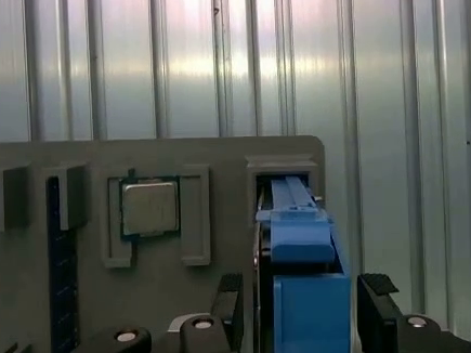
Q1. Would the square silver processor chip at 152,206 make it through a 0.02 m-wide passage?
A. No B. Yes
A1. A

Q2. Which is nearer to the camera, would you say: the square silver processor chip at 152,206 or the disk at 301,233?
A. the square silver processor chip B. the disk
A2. B

